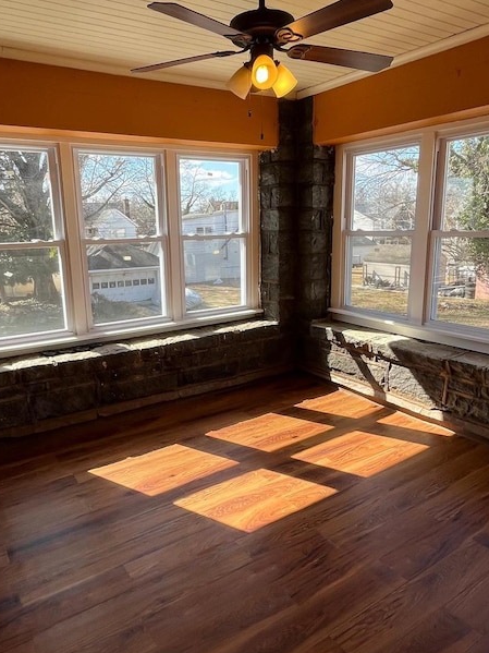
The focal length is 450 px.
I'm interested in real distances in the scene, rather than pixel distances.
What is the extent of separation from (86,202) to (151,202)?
559 millimetres

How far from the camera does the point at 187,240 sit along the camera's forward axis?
157 inches

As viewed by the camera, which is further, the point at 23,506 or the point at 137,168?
the point at 137,168

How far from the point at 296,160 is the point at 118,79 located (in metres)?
1.77

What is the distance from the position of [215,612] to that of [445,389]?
7.63 feet

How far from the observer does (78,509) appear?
8.03ft

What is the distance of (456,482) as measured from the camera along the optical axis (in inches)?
108

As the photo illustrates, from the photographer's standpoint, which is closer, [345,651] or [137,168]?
[345,651]

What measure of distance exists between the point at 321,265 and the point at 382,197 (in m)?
0.80

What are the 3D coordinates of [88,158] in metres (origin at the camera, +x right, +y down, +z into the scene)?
(-1.23, -1.32, 3.43)

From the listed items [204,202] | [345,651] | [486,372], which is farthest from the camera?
[204,202]

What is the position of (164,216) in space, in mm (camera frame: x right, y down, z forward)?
(-690, -944, 3801)

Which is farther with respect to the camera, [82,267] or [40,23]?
[82,267]

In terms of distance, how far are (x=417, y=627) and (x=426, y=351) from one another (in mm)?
2081

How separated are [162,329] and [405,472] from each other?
7.22ft

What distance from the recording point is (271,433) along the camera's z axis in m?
3.34

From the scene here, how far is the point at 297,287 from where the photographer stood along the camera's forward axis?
451cm

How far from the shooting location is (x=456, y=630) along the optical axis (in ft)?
5.87

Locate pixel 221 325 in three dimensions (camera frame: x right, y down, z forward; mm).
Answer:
(-227, -11, 4237)

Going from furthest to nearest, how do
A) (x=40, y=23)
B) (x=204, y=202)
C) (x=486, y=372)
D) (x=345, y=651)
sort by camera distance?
(x=204, y=202)
(x=486, y=372)
(x=40, y=23)
(x=345, y=651)

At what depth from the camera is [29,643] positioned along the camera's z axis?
5.44 feet

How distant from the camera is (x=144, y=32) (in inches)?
105

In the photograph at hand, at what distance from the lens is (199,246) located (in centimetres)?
408
